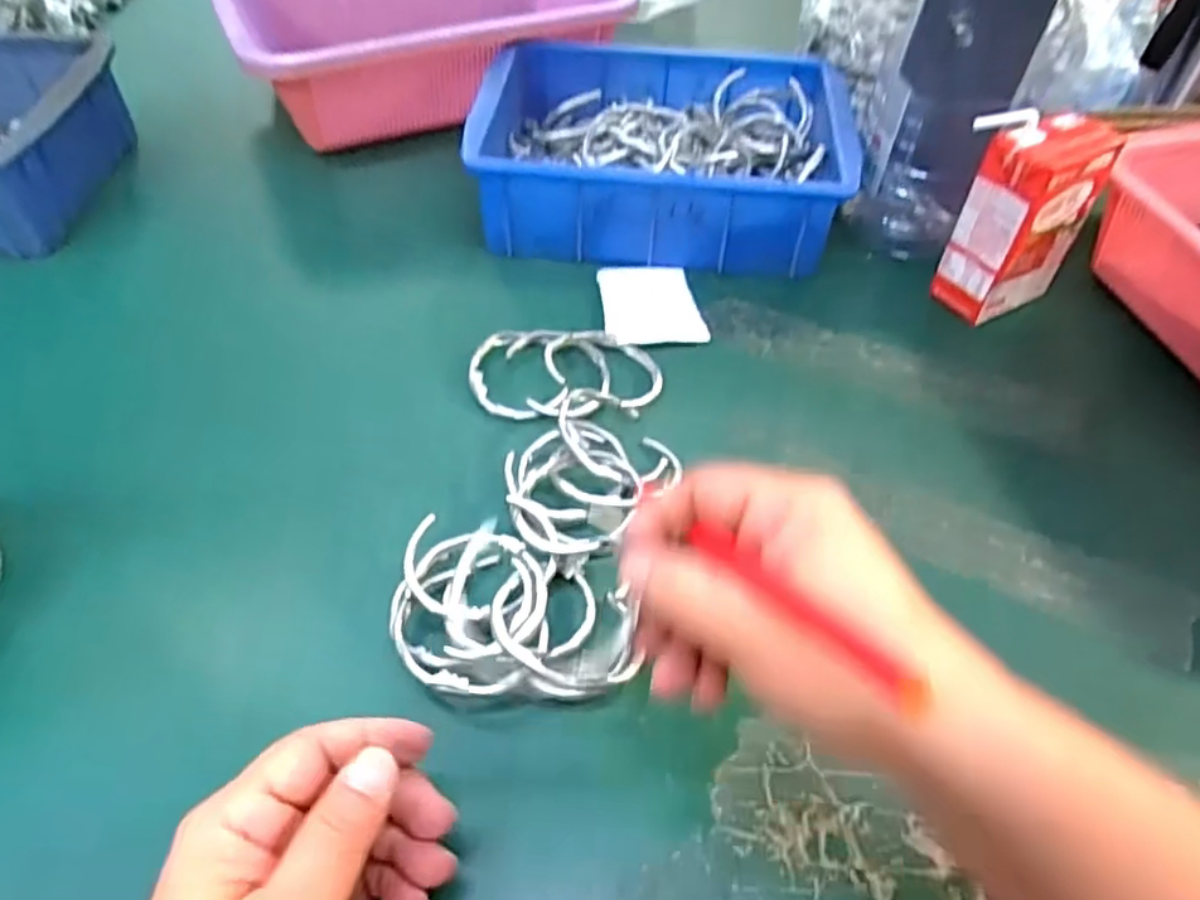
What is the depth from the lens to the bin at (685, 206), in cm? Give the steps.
Edge pixels: (461, 146), (862, 171)
Real size parallel to the image plane ≈ 28.4 cm
Size in pixels = √((862 − 461)² + (171 − 146)²) = 402 px
Focal length ≈ 770 px
Depth = focal length × real size ÷ size in pixels = 770 × 28.4 ÷ 402 = 54.4 cm
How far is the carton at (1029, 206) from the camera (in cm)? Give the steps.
Edge pixels: (1070, 113), (973, 324)
Real size parallel to the image plane ≈ 13.9 cm
Size in pixels = √((1070 − 973)² + (324 − 113)²) = 232 px
Depth = focal length × real size ÷ size in pixels = 770 × 13.9 ÷ 232 = 46.1 cm
